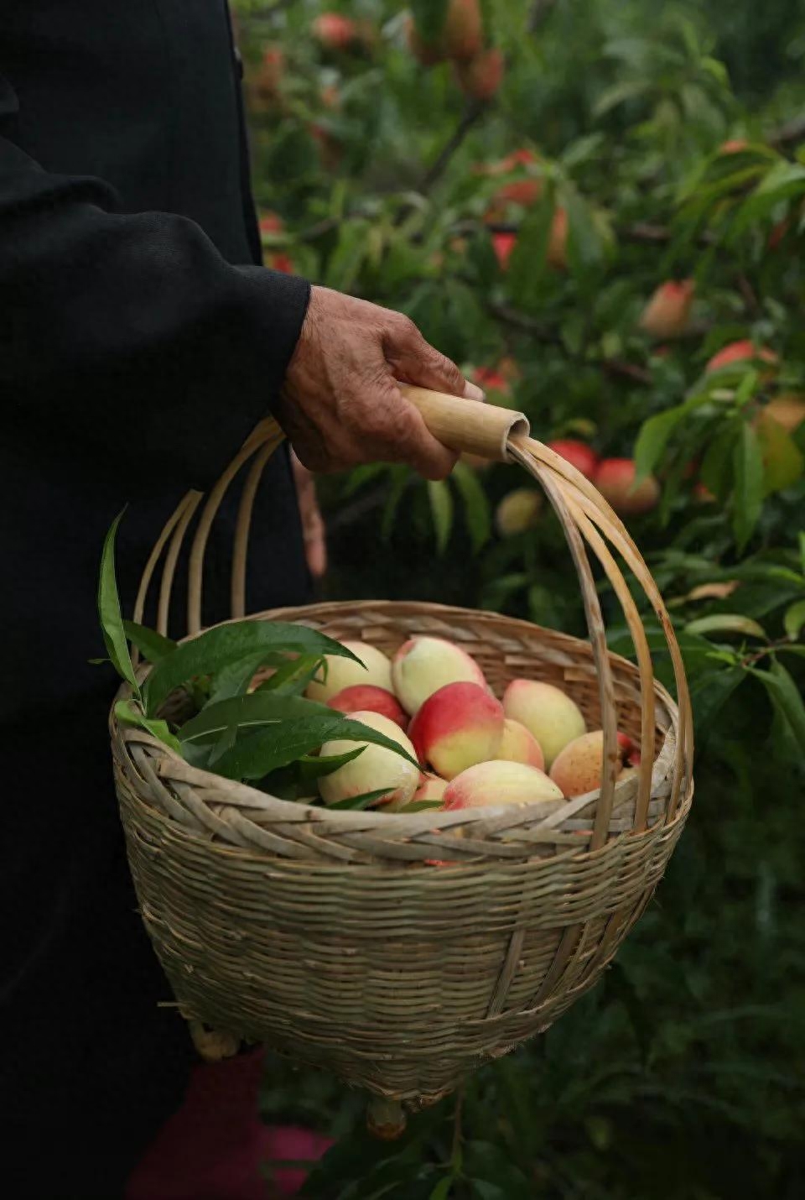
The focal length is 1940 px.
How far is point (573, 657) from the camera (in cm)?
128.0
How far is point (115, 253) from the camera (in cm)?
108.0
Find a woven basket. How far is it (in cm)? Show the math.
Pixel: (381, 881)
Opposite edges: (214, 1055), (621, 527)
Size in the image = √((621 − 214)² + (1055 − 527)²) = 667 px
Real size ≈ 35.3 cm
Depth = focal length × real size ÷ size in the image = 1940 × 35.3 ÷ 667 = 102.7 cm
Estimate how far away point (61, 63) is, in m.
1.18
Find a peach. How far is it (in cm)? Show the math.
Pixel: (499, 786)
Opposite edges: (445, 791), (556, 784)
Size in the image = √((556 − 445)² + (791 − 784)²) = 111 px
Real size ≈ 6.3 cm
Depth = focal length × real size ÷ size in the image = 1940 × 6.3 ÷ 111 = 110.1 cm
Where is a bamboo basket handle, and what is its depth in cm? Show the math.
Pixel: (573, 518)
Opposite edges: (237, 460), (679, 652)
Size in the image = √((679 − 237)² + (652 − 460)²) = 482 px
Real size ≈ 27.0 cm
Depth = focal length × real size ÷ size in the image = 1940 × 27.0 ÷ 482 = 108.7 cm
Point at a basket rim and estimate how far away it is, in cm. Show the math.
Pixel: (378, 816)
Opposite edges: (109, 730), (671, 753)
Size in the image = √((671 − 109)² + (753 − 730)²) = 562 px
Real size ≈ 29.1 cm
Depth = focal length × real size ÷ size in the image = 1940 × 29.1 ÷ 562 = 100.5 cm
